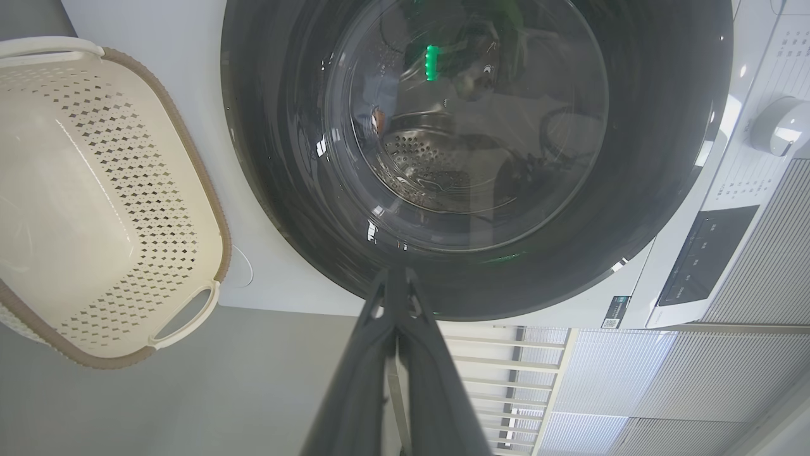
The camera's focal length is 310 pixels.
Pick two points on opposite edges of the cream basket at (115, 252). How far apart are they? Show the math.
Real size ≈ 30.1 cm
Edges: (115, 50), (115, 367)
Size in the image = 367 − 50 = 317 px
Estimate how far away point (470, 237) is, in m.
0.374
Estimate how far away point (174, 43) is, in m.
0.314
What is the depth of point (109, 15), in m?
0.307
